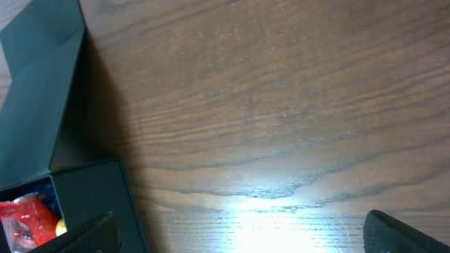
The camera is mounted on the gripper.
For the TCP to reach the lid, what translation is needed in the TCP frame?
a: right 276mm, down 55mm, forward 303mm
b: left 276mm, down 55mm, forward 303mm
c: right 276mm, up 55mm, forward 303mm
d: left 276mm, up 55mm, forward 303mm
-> d
